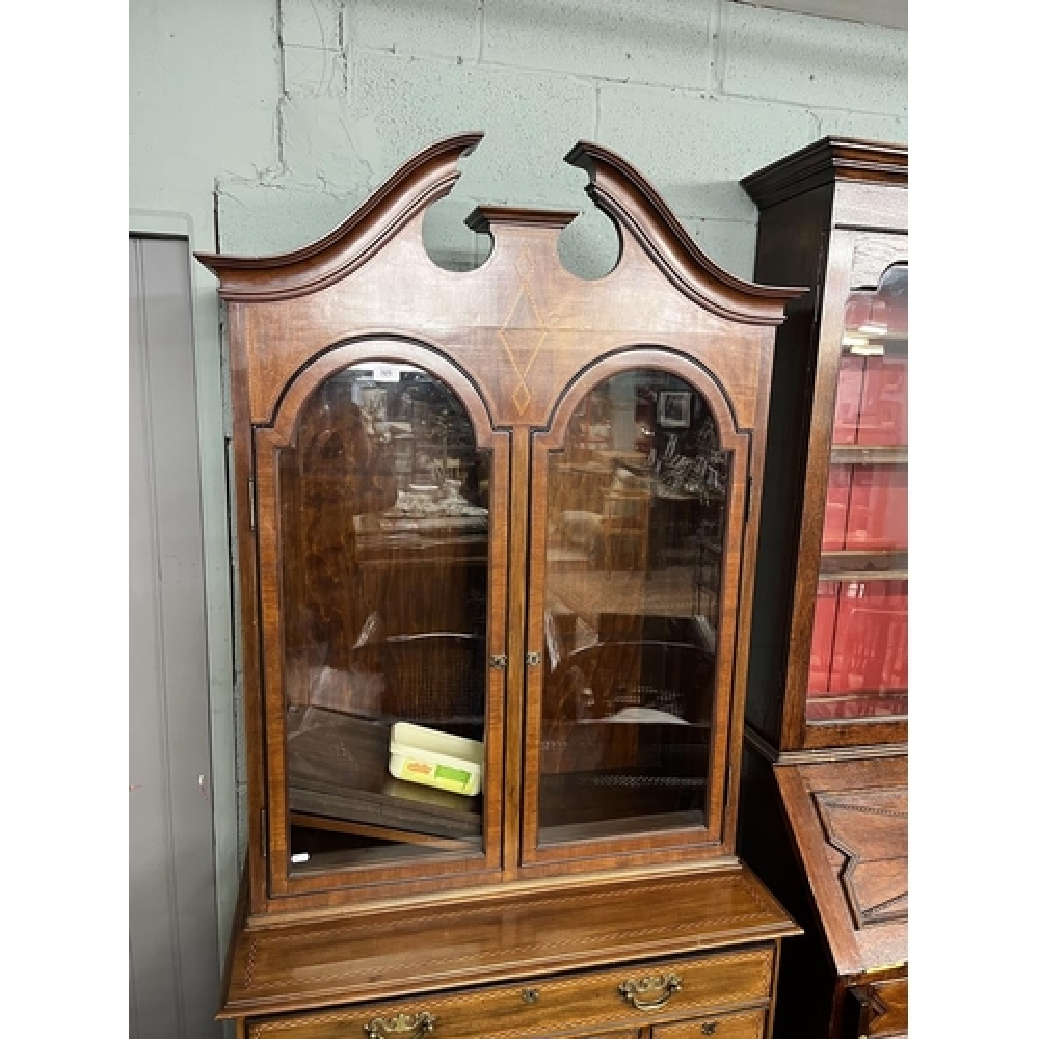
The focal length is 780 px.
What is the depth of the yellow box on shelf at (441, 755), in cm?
121.0
